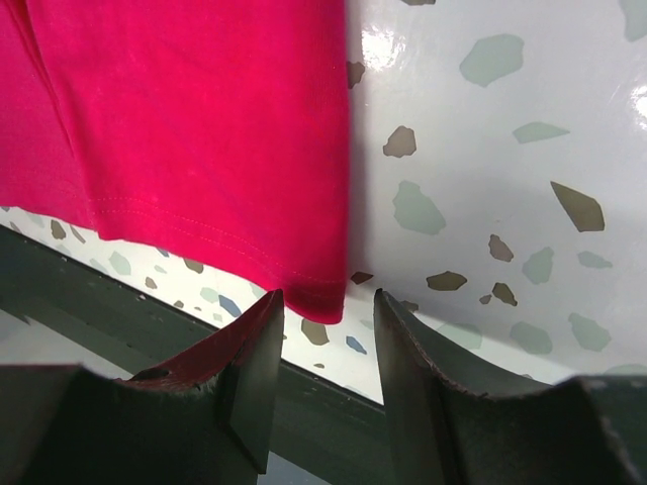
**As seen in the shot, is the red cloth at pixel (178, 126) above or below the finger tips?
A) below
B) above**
B)

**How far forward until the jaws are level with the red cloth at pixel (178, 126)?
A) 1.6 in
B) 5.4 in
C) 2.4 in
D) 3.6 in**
A)

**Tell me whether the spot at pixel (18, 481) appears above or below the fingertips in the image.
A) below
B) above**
A)

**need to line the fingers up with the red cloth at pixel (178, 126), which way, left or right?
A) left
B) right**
A)

